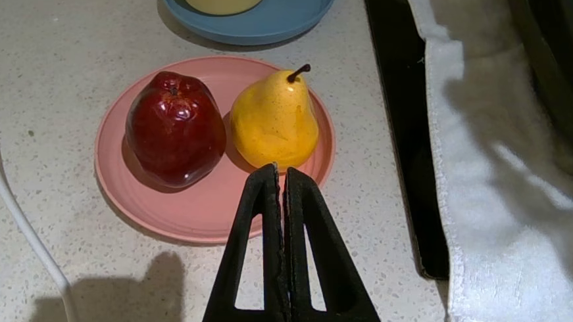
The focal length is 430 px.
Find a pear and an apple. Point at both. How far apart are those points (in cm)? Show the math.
Pear: at (272, 117), depth ~ 31.8 cm
Apple: at (175, 137), depth ~ 30.4 cm
Difference in the image plane ~ 7.2 cm
Depth difference = 31.8 - 30.4 = 1.4 cm
Straight-line distance = sqrt(difference in the image plane**2 + depth difference**2) = sqrt(7.2**2 + 1.4**2) = 7.3 cm
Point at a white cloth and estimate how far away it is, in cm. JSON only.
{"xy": [550, 236], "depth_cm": 33.0}
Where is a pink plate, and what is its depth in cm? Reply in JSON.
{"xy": [187, 215], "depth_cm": 35.0}
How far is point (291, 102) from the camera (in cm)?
31.0
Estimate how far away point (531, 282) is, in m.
0.314
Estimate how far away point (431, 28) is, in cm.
47.5
